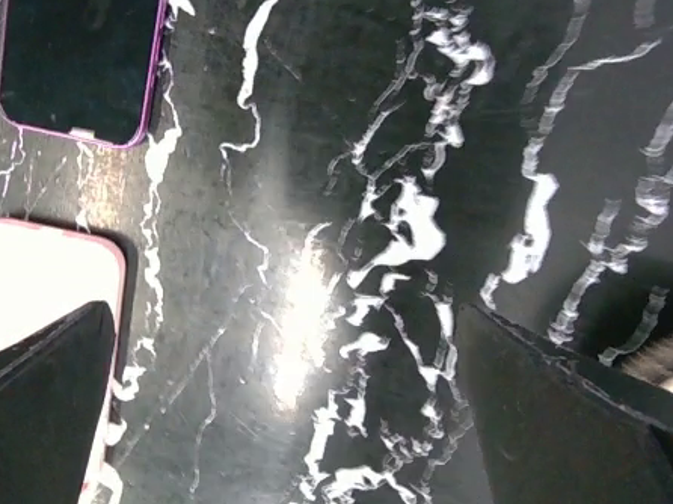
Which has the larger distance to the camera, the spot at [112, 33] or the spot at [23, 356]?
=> Between the spot at [112, 33] and the spot at [23, 356], the more distant from the lens is the spot at [112, 33].
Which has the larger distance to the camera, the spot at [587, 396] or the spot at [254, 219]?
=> Between the spot at [587, 396] and the spot at [254, 219], the more distant from the lens is the spot at [254, 219].
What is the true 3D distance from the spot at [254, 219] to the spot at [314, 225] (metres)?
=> In the real scene, the spot at [254, 219] and the spot at [314, 225] are separated by 0.029 m, point to point.
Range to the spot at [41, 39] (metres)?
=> The spot at [41, 39] sits 0.259 m from the camera.
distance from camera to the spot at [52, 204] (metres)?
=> Seen from the camera, the spot at [52, 204] lies at a depth of 0.284 m.
